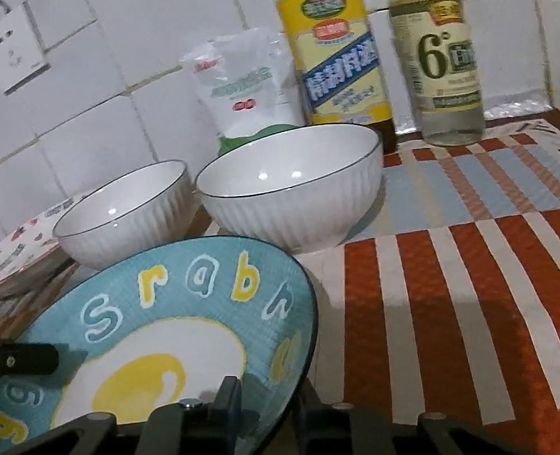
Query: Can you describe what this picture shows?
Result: A blue plate with letters and a cartoon design is near a dark gripper, with white bowls, a plastic bag and two bottles behind it on a striped cloth against a tiled wall.
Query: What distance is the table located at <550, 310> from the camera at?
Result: 6.4 inches.
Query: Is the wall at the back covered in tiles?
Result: Yes, the back wall has pale tiles.
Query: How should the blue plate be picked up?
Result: Grip it gently by the rim.
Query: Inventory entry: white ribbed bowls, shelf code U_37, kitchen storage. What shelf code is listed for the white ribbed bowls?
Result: The listed shelf code is U_37.
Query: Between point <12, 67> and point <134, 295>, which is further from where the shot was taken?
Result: Point <12, 67>.
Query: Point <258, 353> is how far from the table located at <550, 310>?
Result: 5.5 inches.
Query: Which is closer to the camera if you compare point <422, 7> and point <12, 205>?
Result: Point <422, 7>.
